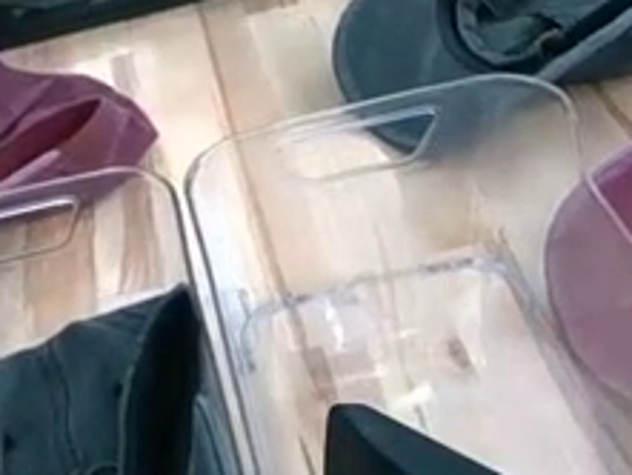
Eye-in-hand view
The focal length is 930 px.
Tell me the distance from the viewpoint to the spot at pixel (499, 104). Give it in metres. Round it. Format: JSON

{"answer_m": 0.59}

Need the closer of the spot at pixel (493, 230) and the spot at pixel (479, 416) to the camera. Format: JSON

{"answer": "spot at pixel (479, 416)"}

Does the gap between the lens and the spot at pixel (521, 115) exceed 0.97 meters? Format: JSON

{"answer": false}

